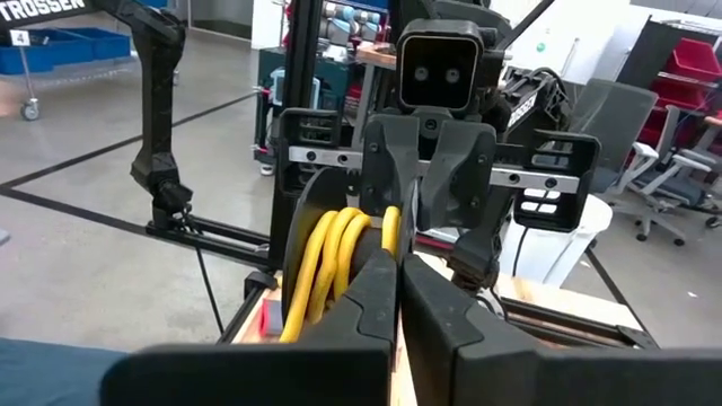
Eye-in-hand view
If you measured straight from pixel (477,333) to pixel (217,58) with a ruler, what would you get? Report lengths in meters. Approximately 6.289 meters.
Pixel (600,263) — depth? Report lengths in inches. Approximately 98.5 inches.
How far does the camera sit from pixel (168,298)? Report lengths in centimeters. Approximately 155.0 centimeters.
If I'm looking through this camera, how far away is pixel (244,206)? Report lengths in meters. Approximately 2.270 meters.
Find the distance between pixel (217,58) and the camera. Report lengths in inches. Approximately 216.4 inches.
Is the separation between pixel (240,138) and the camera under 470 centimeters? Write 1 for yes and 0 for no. 1
